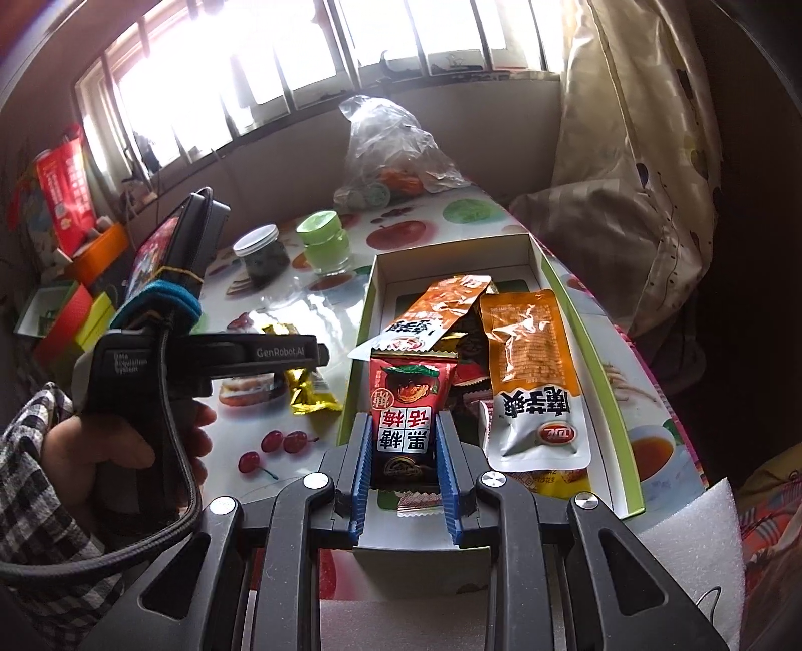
The distance from the camera to the white lid is 370 mm.
For the green jar, the width is 53 mm.
The distance from the camera to the green jar is 341 mm.
